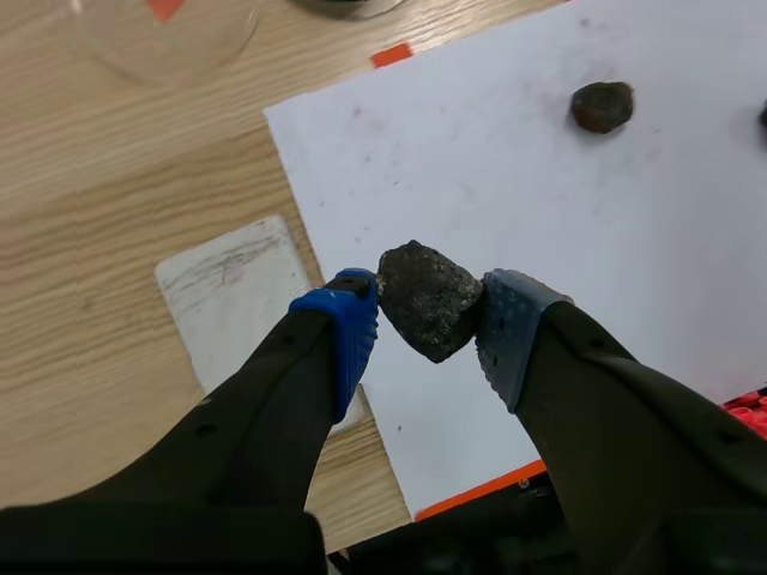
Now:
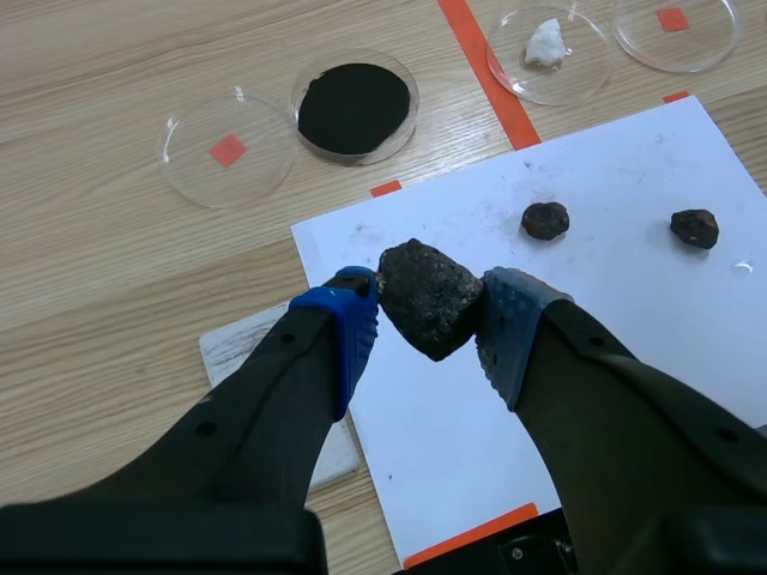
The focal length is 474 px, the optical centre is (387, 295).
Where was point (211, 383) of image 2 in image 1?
[176, 323]
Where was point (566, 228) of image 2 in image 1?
[629, 116]
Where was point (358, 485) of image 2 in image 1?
[363, 436]
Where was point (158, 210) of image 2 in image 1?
[78, 84]
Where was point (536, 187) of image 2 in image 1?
[593, 55]
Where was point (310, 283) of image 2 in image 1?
[294, 192]
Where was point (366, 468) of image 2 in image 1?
[371, 418]
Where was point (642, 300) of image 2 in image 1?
[712, 214]
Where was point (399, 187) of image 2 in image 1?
[410, 53]
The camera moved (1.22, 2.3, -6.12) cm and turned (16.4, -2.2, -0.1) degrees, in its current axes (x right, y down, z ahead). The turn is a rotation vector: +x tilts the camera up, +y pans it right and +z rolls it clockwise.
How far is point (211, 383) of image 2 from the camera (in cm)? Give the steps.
In image 1: (176, 323)
Lens distortion: small
Corrected for the turn = (176, 323) rotated by (-16.4, 2.2, 0.1) degrees = (185, 463)
Shift in y = 463 - 383 = 80 px
Pixels from centre = 463 - 295 = 168 px
Depth = (focal length * move down - pixels from centre * move ahead) / shift = (474 * 2.3 - 168 * (-6.12)) / 80 = (1090.2 - (-1028.16)) / 80 = 2118.36 / 80 = 26.5 cm
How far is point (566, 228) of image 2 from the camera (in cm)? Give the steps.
In image 1: (629, 116)
Lens distortion: small
Corrected for the turn = (629, 116) rotated by (-16.4, 2.2, 0.1) degrees = (637, 258)
Shift in x = 637 - 566 = 71 px
Pixels from centre = 637 - 387 = 250 px
Depth = (focal length * move right - pixels from centre * move ahead) / shift = (474 * 1.22 - 250 * (-6.12)) / 71 = (578.28 - (-1530)) / 71 = 2108.28 / 71 = 29.7 cm
